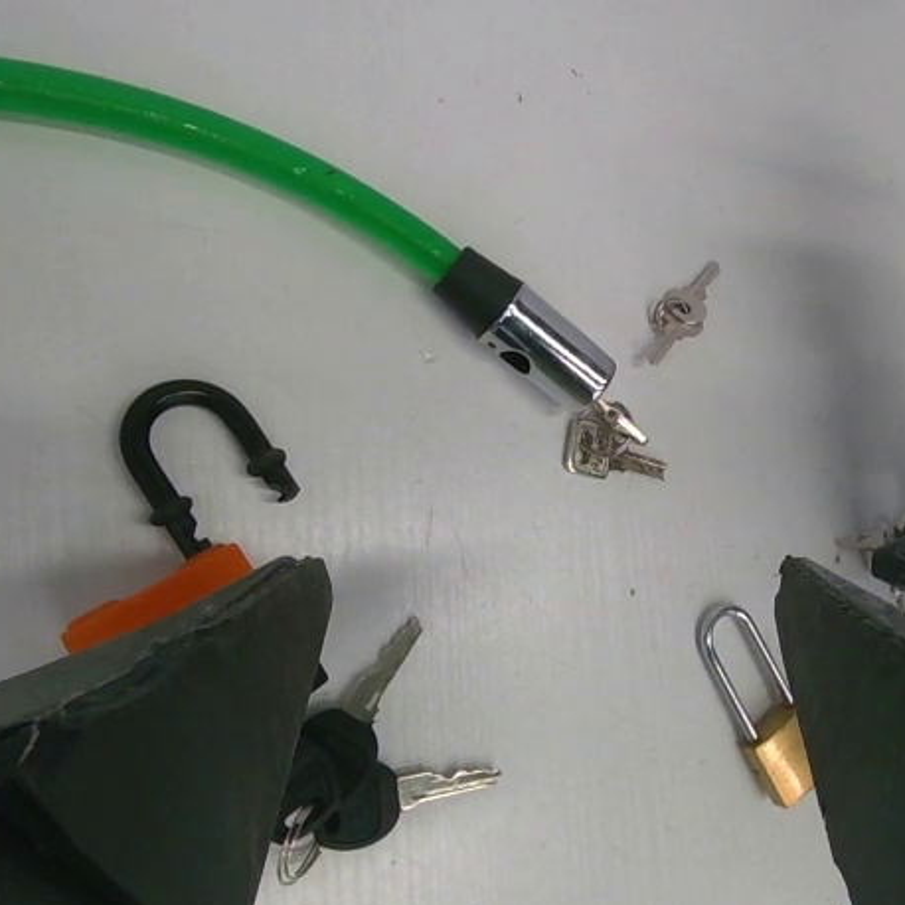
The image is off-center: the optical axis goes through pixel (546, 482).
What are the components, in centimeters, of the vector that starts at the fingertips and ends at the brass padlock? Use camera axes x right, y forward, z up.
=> (8.1, 12.2, -7.7)
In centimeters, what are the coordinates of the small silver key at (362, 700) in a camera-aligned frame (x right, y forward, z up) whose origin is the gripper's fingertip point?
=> (-5.0, 6.0, -4.1)
